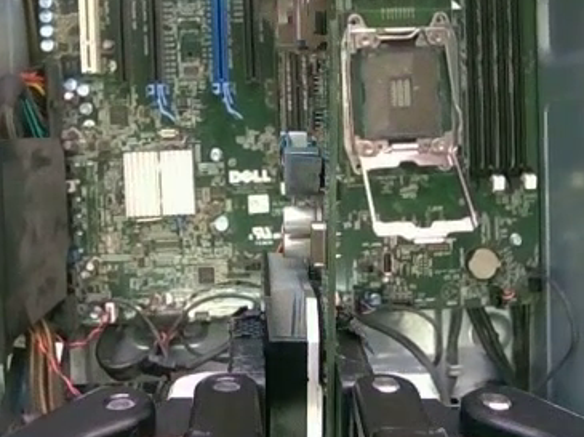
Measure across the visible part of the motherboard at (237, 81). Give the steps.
Physical size ≈ 30.6 cm
Edges: (58, 91), (533, 65)
Size in the image = √((533 - 58)² + (91 - 65)²) = 476 px
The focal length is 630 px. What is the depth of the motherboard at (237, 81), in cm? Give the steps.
Distance = focal length · physical size / size in the image = 630 · 30.6 / 476 = 40.5 cm
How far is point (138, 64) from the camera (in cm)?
40.3
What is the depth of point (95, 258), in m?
0.41
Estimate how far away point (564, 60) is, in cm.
38.2
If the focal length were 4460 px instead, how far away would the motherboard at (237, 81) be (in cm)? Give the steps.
Distance = focal length · physical size / size in the image = 4460 · 30.6 / 476 = 286.7 cm
